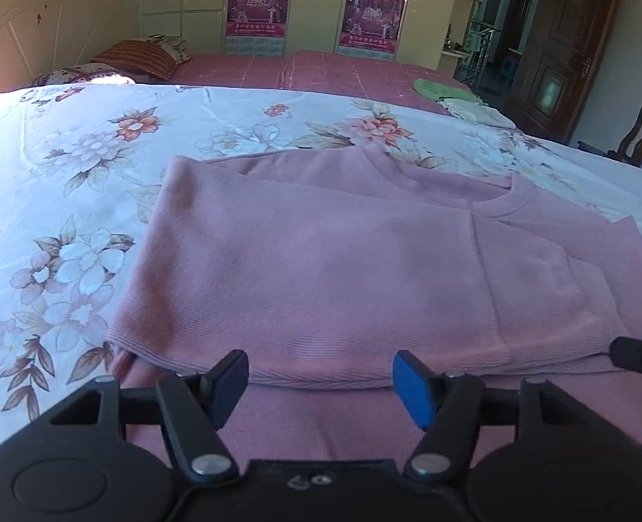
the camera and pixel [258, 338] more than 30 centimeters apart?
no

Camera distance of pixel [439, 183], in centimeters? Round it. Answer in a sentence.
The distance between the lens and pixel [439, 183] is 34 centimeters.

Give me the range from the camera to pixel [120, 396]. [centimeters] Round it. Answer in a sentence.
The distance from the camera to pixel [120, 396] is 8 centimeters.

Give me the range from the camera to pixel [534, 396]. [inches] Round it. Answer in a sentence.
The camera is separated from pixel [534, 396] by 3 inches.

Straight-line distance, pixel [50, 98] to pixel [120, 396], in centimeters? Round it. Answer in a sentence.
The distance from pixel [50, 98] to pixel [120, 396] is 54 centimeters.

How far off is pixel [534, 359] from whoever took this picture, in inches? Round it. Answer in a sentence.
The distance from the camera to pixel [534, 359] is 8 inches.

